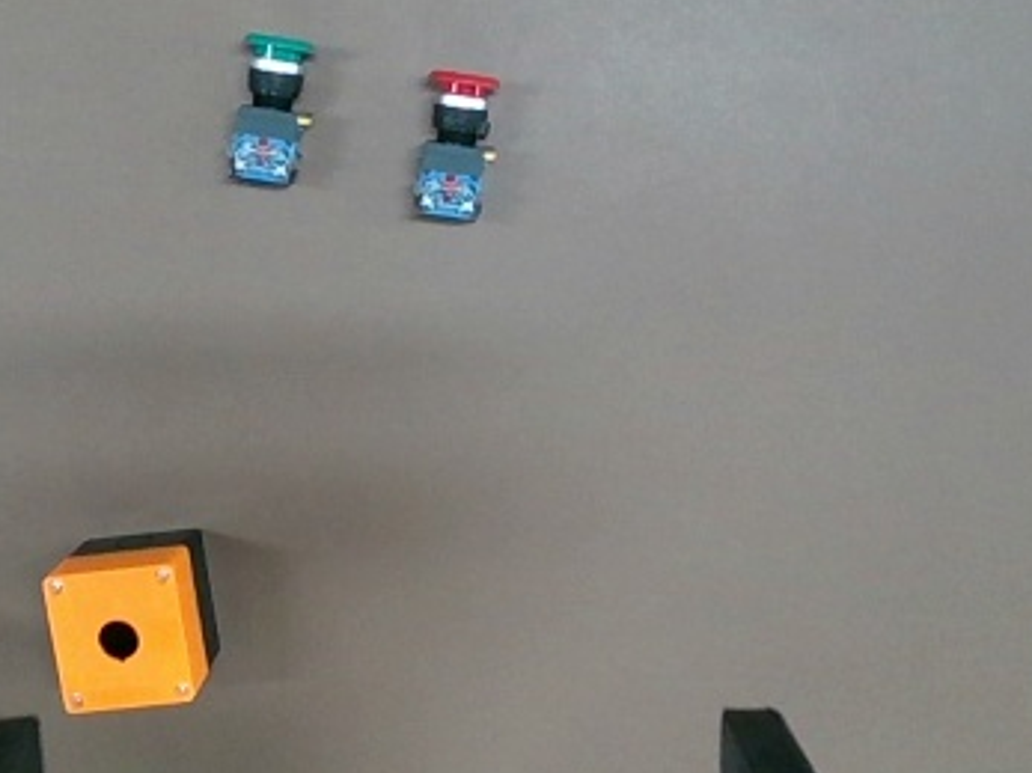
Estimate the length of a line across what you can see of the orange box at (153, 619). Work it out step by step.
Physical span ≈ 8.4 cm
Edges: (53, 635), (211, 610)
Span in pixels = √((211 − 53)² + (635 − 610)²) = 160 px
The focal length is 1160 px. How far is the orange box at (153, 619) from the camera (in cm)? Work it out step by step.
Depth = focal length × physical span ÷ span in pixels = 1160 × 8.4 ÷ 160 = 60.9 cm
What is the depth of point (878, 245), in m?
0.641
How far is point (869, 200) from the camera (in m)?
0.637
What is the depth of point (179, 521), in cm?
67.2
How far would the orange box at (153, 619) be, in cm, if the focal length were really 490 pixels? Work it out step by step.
Depth = focal length × physical span ÷ span in pixels = 490 × 8.4 ÷ 160 = 25.7 cm
